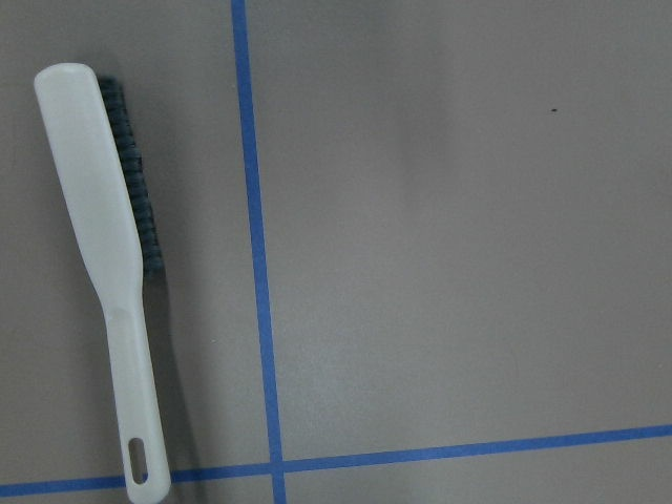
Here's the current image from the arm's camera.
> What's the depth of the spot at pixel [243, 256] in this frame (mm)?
Its depth is about 369 millimeters.
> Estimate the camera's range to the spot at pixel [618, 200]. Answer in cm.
It's roughly 37.8 centimeters from the lens.
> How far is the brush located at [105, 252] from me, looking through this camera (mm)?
Maybe 312 millimeters.
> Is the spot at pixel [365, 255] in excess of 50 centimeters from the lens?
No
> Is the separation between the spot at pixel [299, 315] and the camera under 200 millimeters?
No
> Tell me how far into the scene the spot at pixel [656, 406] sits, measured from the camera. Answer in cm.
Depth: 40.1 centimeters.
